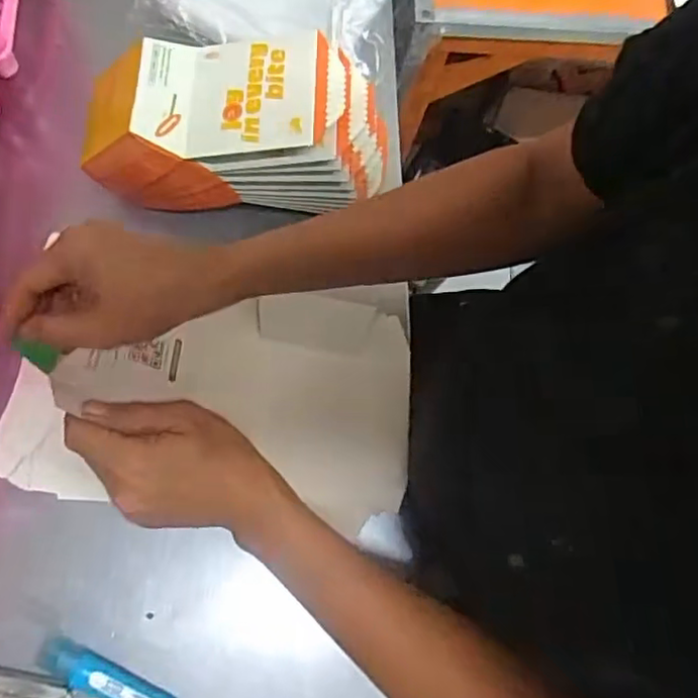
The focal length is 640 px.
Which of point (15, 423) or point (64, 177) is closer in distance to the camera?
point (15, 423)

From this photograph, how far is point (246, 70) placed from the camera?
49.7 centimetres

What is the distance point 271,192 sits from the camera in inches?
21.75

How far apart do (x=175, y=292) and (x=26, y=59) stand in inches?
17.27

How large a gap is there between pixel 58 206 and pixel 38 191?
0.090 ft

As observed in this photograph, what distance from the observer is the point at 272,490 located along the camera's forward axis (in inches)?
16.41

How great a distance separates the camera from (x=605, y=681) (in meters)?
0.390

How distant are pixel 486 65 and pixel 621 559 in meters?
0.589

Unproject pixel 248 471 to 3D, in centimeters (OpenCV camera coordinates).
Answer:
(-6.6, 7.2, 41.6)

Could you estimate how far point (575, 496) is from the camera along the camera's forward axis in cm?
44.9

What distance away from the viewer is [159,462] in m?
0.400

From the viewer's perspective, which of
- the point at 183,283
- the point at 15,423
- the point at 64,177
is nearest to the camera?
the point at 183,283

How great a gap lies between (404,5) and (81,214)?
0.439 meters

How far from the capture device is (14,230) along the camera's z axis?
0.643 metres

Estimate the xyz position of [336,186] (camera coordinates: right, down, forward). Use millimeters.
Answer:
(-13, -147, 547)

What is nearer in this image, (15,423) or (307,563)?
(307,563)

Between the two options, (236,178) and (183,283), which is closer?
(183,283)

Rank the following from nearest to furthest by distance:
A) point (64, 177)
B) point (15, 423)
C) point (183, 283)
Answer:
point (183, 283)
point (15, 423)
point (64, 177)

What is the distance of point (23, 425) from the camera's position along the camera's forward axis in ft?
1.695

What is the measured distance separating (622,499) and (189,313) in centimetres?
29.3

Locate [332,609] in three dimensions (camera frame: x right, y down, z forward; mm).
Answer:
(-13, 149, 411)

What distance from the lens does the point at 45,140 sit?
0.662 metres

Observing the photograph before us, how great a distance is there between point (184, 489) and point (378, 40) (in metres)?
0.467
